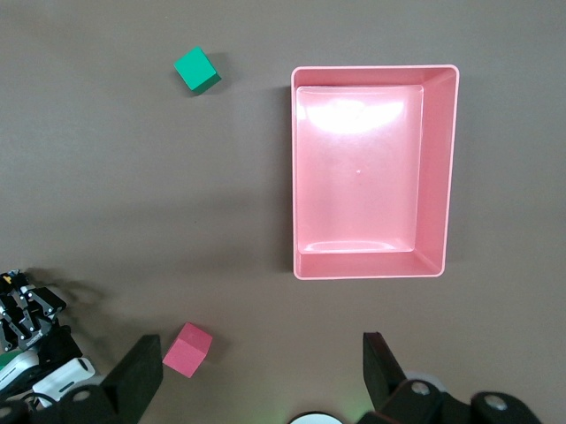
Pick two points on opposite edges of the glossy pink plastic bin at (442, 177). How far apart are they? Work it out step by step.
True size ~ 32.1 cm
Edges: (374, 67), (376, 278)
Size in pixels = sqrt((376 - 374)**2 + (278 - 67)**2) = 211 px
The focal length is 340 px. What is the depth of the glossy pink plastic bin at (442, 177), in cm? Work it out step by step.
Distance from the camera = focal length * true size / size in pixels = 340 * 32.1 / 211 = 51.7 cm
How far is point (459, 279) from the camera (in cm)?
64.9
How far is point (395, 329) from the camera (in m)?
0.671
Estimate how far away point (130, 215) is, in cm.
62.5
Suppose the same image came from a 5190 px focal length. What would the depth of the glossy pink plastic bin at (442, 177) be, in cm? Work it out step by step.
Distance from the camera = focal length * true size / size in pixels = 5190 * 32.1 / 211 = 789.6 cm
